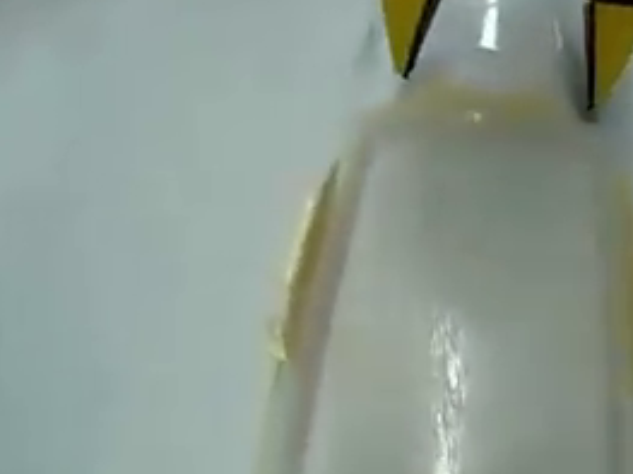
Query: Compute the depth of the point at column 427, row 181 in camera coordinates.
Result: 18.9 centimeters.
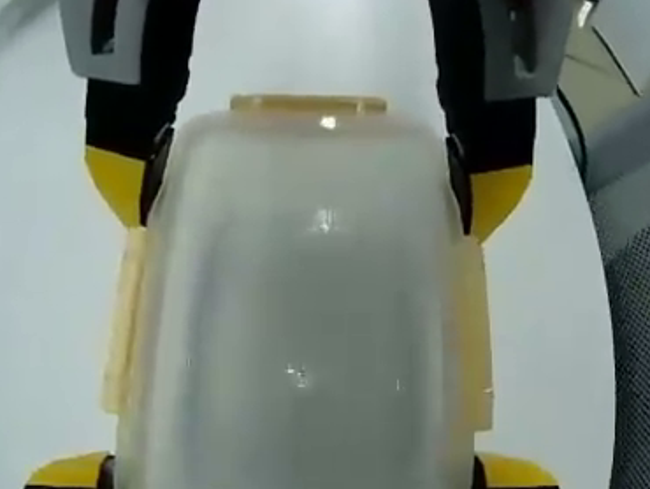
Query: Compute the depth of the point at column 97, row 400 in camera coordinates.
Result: 15.2 centimeters.
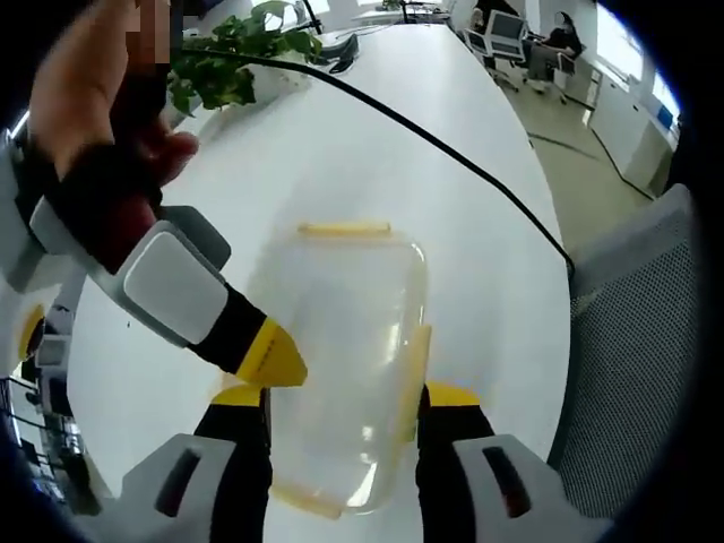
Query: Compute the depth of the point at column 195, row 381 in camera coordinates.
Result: 20.3 centimeters.
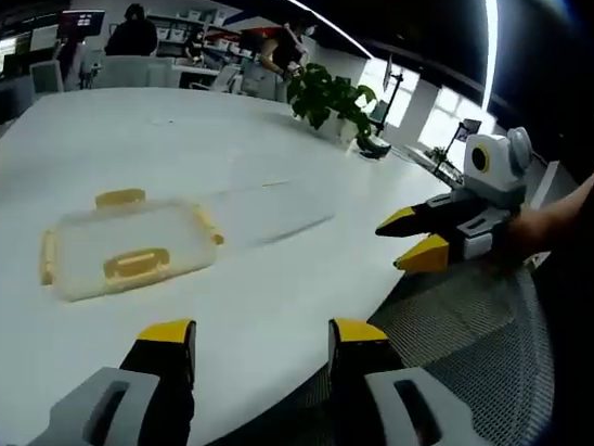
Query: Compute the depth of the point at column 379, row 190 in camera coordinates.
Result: 60.3 centimeters.
